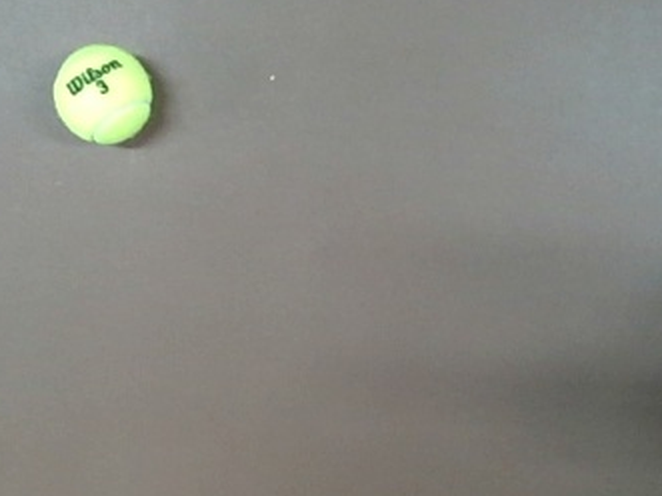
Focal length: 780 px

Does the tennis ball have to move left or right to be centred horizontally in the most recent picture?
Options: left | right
right
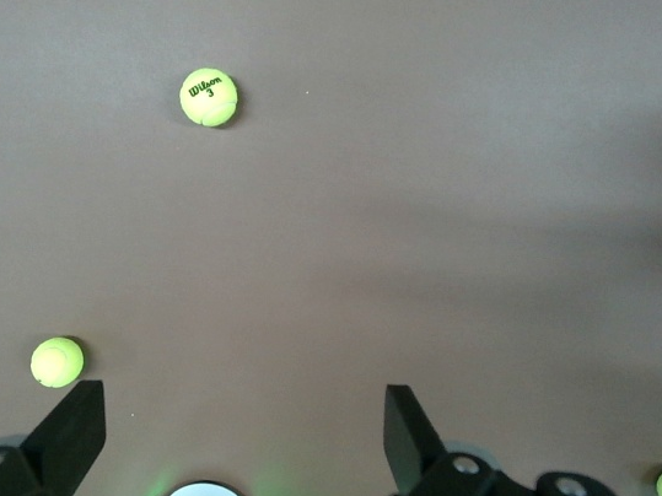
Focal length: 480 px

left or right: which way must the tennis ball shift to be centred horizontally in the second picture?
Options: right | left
right
